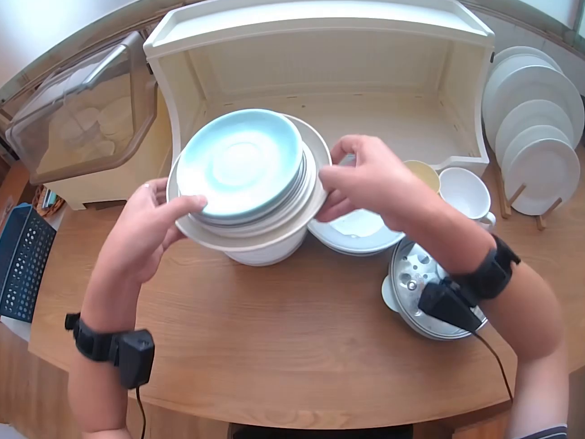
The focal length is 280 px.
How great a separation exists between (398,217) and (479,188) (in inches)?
12.00

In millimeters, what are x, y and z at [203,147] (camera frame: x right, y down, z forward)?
(-99, -82, 296)

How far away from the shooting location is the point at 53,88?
11.96 inches

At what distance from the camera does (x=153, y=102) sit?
41.6 centimetres

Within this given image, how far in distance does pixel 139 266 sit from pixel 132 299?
0.135ft

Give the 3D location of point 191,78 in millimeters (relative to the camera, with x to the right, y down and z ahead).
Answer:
(-206, -300, 505)

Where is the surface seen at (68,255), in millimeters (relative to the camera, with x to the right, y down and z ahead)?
(-475, 73, 449)

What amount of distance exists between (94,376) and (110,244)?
13.7 centimetres

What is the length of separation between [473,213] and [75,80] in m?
0.692

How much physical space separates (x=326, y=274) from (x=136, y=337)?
28.1 cm

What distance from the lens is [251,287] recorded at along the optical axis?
41.0cm

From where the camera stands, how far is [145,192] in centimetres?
25.4

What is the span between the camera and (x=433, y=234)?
0.676ft

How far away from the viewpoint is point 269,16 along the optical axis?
1.067 ft

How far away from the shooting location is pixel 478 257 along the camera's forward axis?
7.65 inches

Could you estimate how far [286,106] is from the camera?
24.03 inches

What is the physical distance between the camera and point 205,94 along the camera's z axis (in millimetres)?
572

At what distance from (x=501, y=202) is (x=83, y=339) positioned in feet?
2.205
